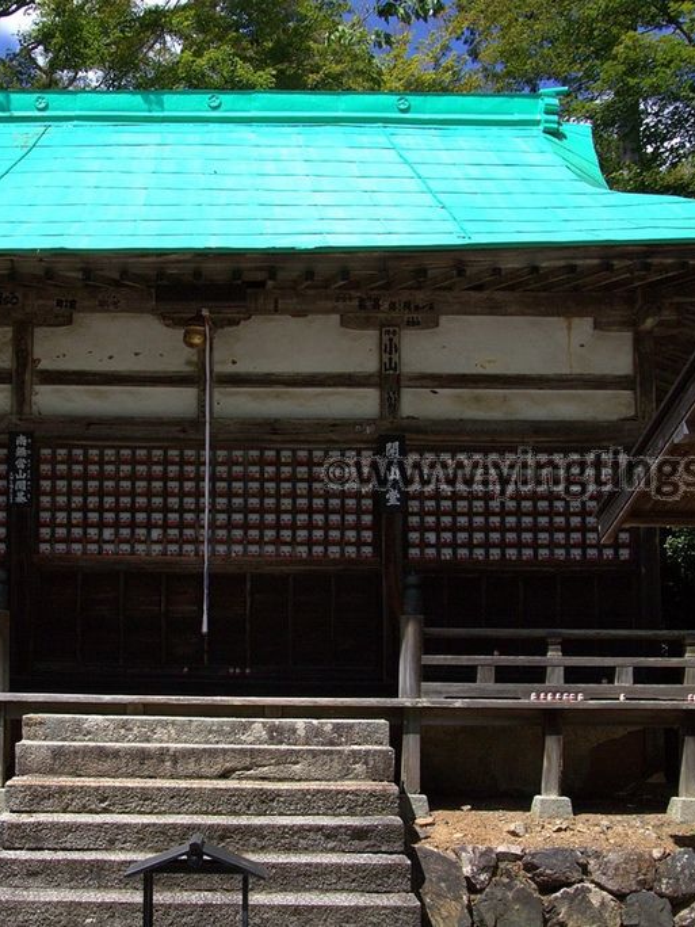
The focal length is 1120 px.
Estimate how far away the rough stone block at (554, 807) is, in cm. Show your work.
Edge pixels: (529, 810), (573, 810)
Actual size ≈ 34.1 cm
Apparent size = 573 − 529 = 44 px
Distance = focal length × actual size ÷ apparent size = 1120 × 34.1 ÷ 44 = 868.0 cm
